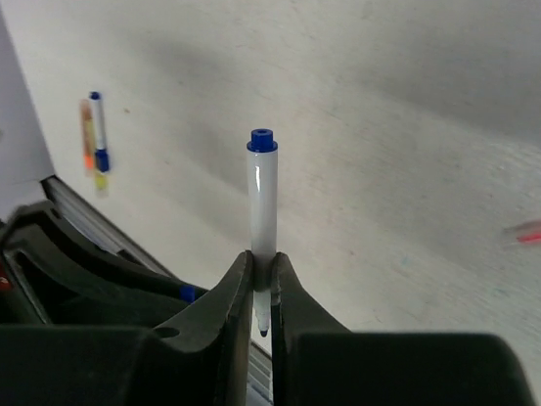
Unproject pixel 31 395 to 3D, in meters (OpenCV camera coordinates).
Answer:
(-0.019, 0.015, 0.030)

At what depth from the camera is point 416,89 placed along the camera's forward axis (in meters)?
0.190

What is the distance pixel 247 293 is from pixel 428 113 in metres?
0.133

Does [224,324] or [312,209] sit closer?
[224,324]

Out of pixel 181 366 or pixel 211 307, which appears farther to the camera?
pixel 211 307

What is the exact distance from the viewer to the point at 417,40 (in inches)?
7.09

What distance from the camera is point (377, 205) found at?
237mm

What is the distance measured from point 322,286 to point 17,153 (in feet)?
1.883

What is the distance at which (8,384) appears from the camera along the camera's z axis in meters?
0.031

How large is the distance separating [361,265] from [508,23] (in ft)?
0.544

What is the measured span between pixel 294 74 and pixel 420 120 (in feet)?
0.268

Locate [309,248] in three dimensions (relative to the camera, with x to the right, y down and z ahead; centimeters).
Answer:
(3.1, 3.6, 29.7)

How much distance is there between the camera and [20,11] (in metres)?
0.455

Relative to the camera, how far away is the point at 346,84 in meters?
0.215

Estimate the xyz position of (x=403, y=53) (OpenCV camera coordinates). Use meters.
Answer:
(0.065, -0.073, 0.187)

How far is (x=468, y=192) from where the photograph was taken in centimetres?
19.4

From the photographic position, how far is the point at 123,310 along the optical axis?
7.93 inches

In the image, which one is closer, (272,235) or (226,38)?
(272,235)

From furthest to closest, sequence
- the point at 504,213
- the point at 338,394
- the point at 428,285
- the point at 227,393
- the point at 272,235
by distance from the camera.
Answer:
the point at 428,285
the point at 504,213
the point at 272,235
the point at 227,393
the point at 338,394

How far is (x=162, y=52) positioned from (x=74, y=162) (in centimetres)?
31.6

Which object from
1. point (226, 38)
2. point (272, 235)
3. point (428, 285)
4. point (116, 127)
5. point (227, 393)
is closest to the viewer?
point (227, 393)

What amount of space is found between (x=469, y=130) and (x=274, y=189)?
4.45 inches

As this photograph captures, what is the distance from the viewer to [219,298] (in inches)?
3.90
